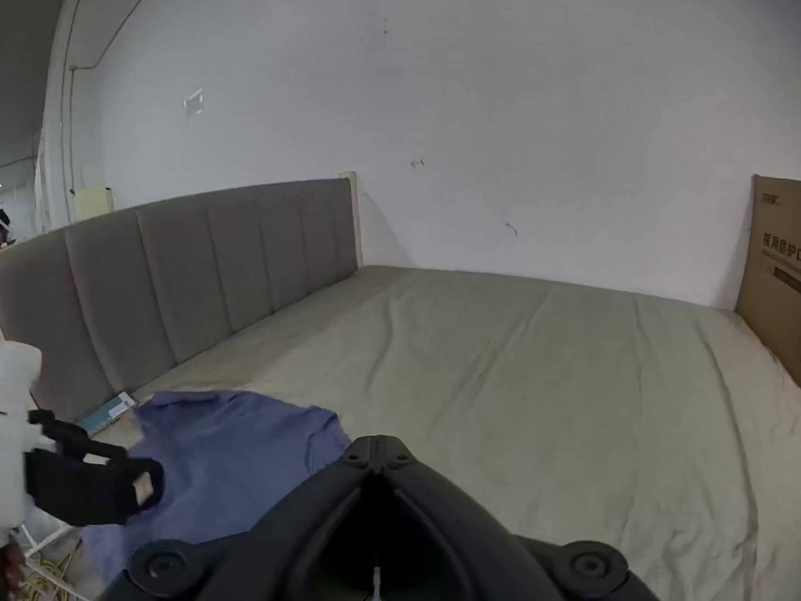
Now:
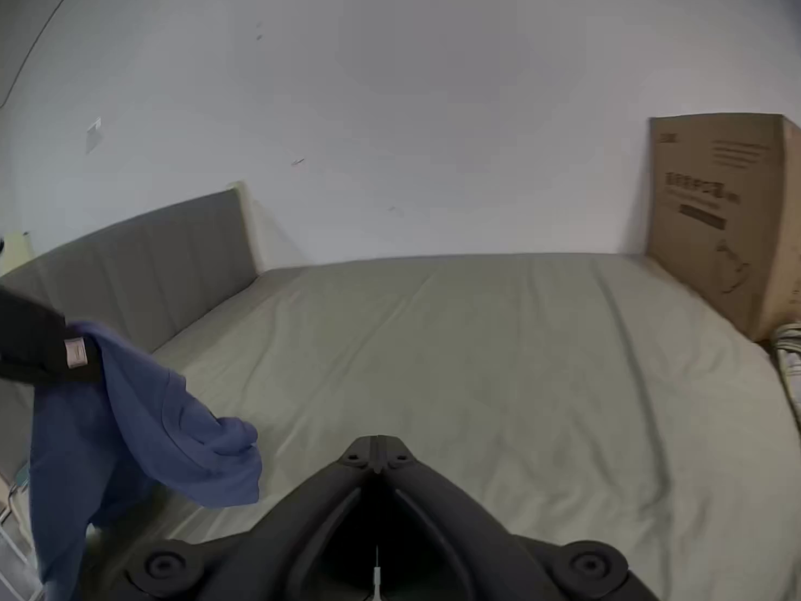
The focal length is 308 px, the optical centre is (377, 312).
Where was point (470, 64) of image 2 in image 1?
[601, 93]
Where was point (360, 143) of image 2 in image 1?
[486, 154]
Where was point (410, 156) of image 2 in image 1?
[535, 175]
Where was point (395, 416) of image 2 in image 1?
[537, 440]
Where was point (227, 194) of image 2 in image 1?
[339, 182]
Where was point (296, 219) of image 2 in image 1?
[408, 218]
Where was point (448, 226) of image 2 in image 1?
[561, 253]
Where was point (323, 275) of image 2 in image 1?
[431, 280]
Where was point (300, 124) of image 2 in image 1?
[426, 124]
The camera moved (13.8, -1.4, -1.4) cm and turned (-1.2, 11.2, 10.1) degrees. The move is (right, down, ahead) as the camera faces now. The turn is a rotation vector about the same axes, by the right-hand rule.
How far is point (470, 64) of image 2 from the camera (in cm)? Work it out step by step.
Match in image 1: (601, 93)
Lens distortion: too large to triangulate
Estimated depth ≈ 72.3 cm
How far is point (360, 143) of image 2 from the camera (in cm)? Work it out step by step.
Match in image 1: (486, 154)
Lens distortion: too large to triangulate
Estimated depth ≈ 92.2 cm
